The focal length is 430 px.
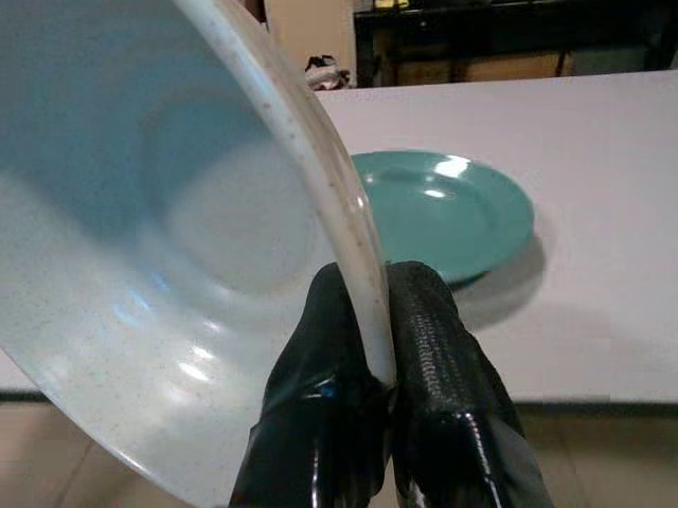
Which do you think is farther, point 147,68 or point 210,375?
point 210,375

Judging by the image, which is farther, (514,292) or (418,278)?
(514,292)

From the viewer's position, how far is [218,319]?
0.16 meters

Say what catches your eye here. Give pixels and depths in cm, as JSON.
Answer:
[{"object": "pale blue bowl", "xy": [160, 255], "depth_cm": 15.7}, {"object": "teal plate", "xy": [456, 213], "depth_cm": 36.5}]

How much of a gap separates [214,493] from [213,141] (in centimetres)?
11.0

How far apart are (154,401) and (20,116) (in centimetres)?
10.3

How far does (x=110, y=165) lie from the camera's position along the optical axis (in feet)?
0.46

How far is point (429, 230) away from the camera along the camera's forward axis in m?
0.35

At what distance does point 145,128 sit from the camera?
0.415 feet

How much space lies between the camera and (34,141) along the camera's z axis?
0.13m

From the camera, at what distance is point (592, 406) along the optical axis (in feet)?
0.74

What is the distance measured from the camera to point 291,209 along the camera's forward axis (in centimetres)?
11.3

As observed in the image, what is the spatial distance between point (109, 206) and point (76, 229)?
0.02 meters

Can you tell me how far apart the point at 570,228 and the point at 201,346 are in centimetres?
31.2

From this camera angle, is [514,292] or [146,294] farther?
[514,292]

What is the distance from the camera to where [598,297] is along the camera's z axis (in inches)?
11.21

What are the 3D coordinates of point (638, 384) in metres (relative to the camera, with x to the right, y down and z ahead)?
(0.160, 0.073, 0.229)

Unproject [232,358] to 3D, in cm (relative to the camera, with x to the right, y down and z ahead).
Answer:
(-3.9, 4.0, 15.5)
